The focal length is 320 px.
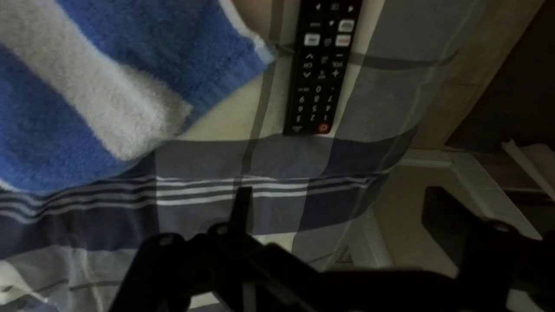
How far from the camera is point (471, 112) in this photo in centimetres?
117.3

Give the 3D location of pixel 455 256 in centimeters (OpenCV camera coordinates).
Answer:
(7.3, 4.1, 13.2)

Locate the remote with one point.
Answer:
(322, 69)

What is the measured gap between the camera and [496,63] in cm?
106.7

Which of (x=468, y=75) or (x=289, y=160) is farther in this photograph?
(x=468, y=75)

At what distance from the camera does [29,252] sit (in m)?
0.293

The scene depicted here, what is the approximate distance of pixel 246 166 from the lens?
0.298 m

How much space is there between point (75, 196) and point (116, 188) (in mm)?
34

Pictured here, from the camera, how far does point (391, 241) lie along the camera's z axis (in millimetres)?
1023

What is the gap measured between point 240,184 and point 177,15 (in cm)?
18.3

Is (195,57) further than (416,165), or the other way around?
(416,165)

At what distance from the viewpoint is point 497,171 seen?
129.9 centimetres

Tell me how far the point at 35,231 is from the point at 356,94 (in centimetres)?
30.2

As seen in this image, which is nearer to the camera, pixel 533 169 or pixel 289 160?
pixel 289 160

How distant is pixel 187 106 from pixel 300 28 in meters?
0.094

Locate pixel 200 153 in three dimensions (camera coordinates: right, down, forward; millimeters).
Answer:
(-68, -4, 274)

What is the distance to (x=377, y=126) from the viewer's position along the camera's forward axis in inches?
11.90

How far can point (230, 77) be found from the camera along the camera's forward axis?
0.220m
